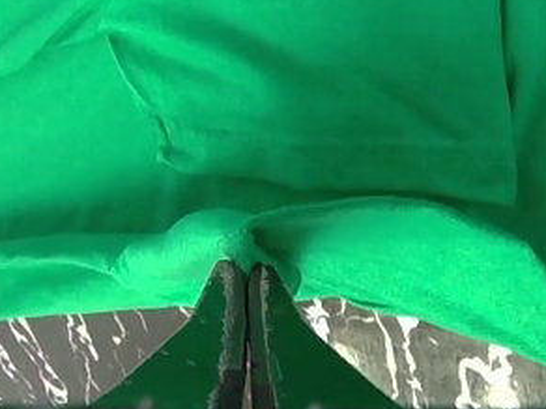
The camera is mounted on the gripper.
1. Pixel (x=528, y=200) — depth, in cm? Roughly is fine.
26cm
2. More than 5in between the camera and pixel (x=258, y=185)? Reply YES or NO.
YES
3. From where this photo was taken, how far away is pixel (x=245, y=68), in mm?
290mm
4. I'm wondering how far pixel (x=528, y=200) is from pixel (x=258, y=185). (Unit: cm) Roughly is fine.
12cm
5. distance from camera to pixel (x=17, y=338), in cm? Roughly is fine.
53cm
